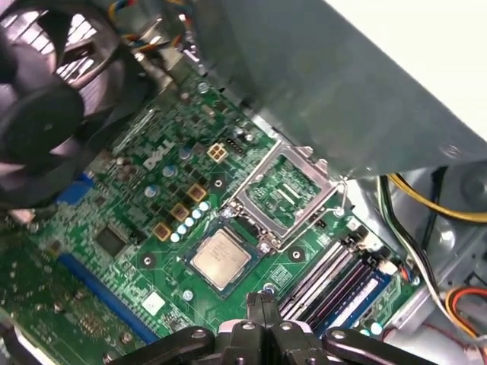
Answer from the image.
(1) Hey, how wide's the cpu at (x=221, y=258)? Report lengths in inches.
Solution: Maybe 1.4 in.
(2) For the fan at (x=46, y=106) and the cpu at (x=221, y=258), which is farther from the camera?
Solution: The cpu lies farther out.
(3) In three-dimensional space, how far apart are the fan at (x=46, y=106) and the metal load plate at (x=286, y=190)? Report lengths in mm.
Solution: Just about 151 mm.
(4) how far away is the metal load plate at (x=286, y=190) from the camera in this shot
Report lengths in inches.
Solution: I'd say 8.5 in.
